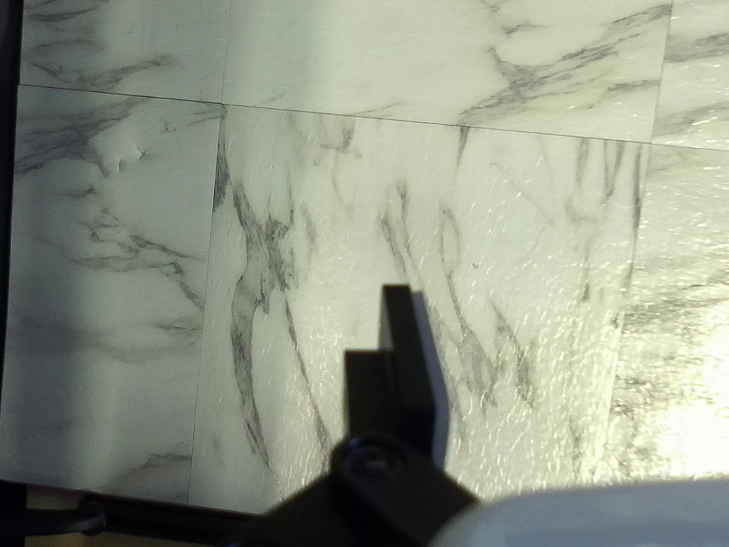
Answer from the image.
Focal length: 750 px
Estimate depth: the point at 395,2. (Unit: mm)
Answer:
551 mm
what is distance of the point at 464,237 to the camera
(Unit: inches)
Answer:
22.0 in
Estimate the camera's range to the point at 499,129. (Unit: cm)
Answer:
55.3 cm
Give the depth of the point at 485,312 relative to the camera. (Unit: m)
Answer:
0.561 m
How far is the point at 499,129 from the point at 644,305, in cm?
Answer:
16.4 cm
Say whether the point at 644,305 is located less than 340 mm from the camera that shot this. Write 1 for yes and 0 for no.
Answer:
0
